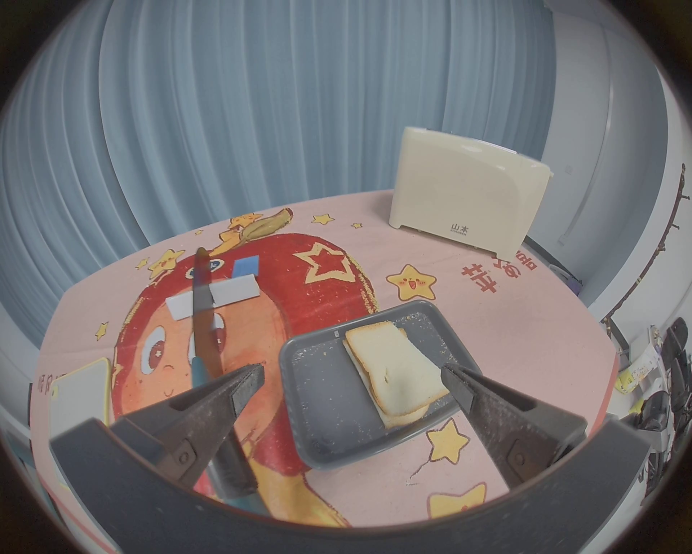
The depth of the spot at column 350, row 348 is 0.149 metres.
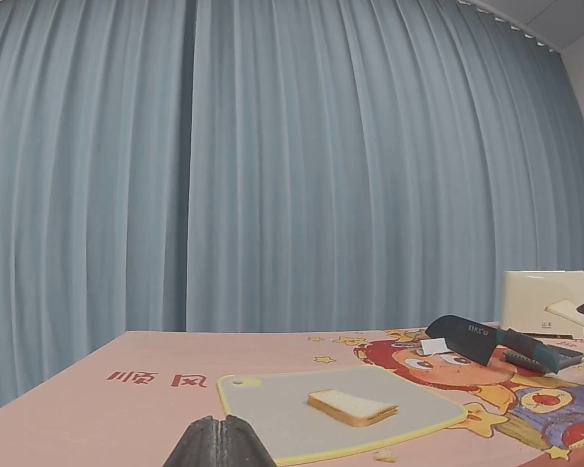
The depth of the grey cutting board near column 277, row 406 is 0.289 metres.
